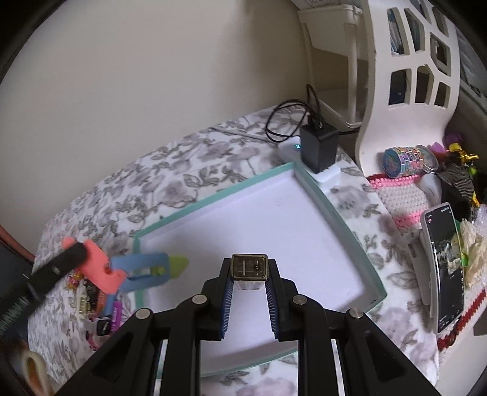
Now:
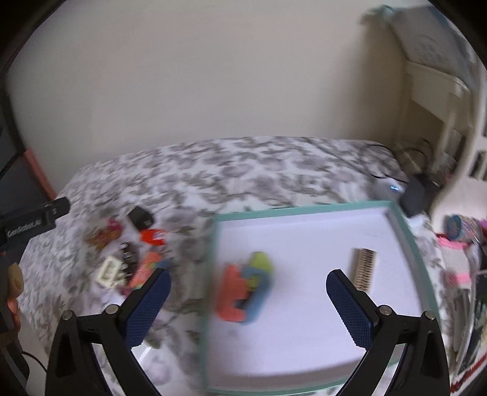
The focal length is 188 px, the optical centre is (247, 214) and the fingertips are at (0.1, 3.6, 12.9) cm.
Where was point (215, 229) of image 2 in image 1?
[138, 245]
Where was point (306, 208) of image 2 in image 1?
[205, 200]
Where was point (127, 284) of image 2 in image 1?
[94, 311]
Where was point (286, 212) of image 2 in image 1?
[188, 210]
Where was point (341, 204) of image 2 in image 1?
[240, 183]
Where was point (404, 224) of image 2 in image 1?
[312, 181]
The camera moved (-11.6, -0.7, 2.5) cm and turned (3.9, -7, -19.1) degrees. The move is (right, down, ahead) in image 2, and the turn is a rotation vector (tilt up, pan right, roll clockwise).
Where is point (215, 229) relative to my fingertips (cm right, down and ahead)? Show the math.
Same point in image 1: (138, 245)
Lens distortion: too large to triangulate
Depth by eye ≈ 25.9 cm
Right of the camera = (x − centre x) × depth ÷ focal length = (215 − 247) × 25.9 ÷ 188 = -4.4 cm
Down from the camera = (y − centre y) × depth ÷ focal length = (229 − 214) × 25.9 ÷ 188 = 2.1 cm
Offset = (right, down, depth) − fingertips = (-4.4, 2.1, 25.9) − (0.1, 3.6, 12.9) = (-4.5, -1.5, 13.0) cm
Between the fingers? no
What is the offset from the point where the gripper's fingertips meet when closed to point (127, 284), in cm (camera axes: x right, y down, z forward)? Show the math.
Same point in image 1: (94, 311)
Lens distortion: too large to triangulate
Depth by eye ≈ 22.3 cm
Right of the camera ≈ -17.7 cm
Down from the camera ≈ 10.4 cm
Offset = (right, down, depth) − fingertips = (-17.7, 10.4, 22.3) − (0.1, 3.6, 12.9) = (-17.8, 6.8, 9.4) cm
Between the fingers? no
